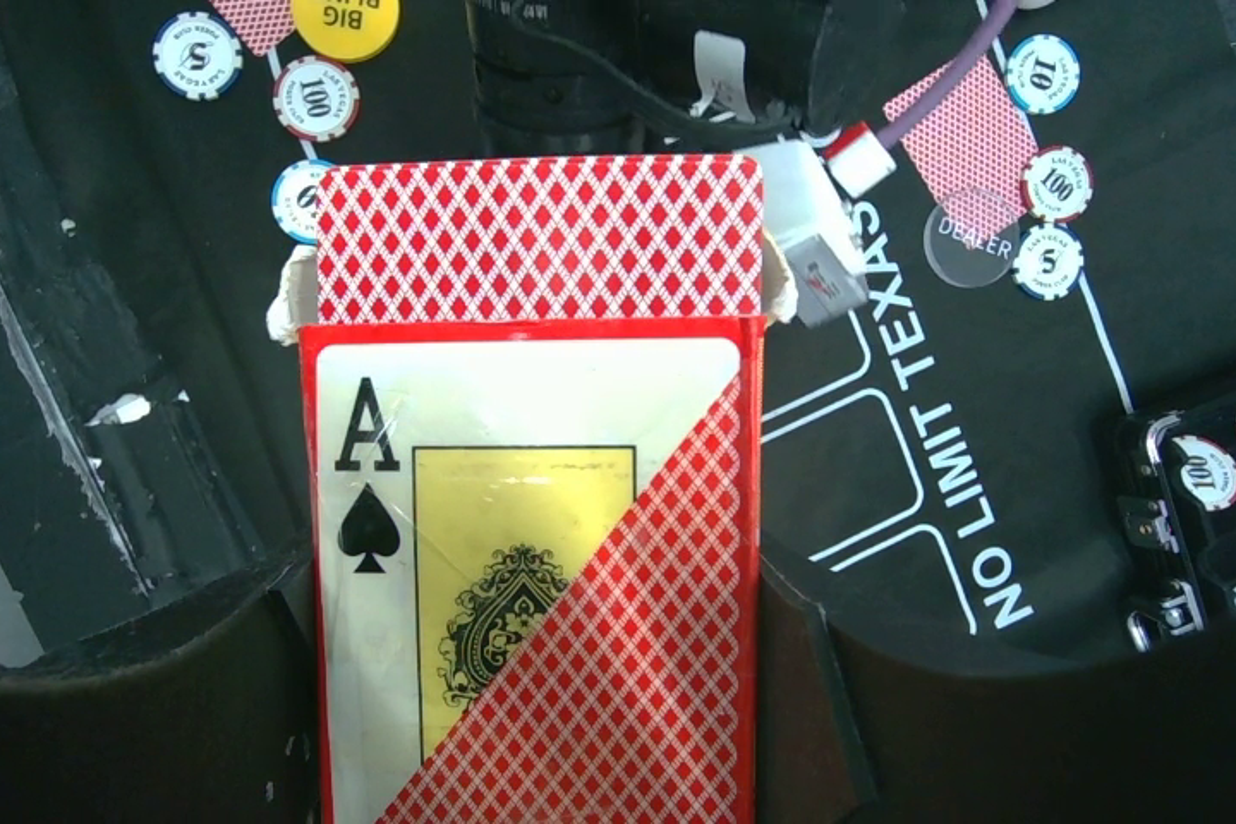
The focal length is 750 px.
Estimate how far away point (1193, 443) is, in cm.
36.7
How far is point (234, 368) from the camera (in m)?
0.357
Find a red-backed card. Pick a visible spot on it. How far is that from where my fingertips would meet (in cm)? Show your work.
Where the fingertips would meet: at (536, 515), depth ≈ 14.9 cm
Red-backed card: at (536, 447), depth ≈ 10.3 cm
Ahead = object depth − fingertip depth = 10.3 − 14.9 = -4.6 cm
Right of the fingertips ≈ 0.1 cm
Down from the fingertips ≈ -1.5 cm
Distance = √(ahead² + right² + down²) = √((-4.6)² + 0.1² + (-1.5)²) = 4.8 cm
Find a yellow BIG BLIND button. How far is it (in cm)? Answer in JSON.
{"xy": [344, 38], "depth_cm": 35.0}
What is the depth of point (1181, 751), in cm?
3.1
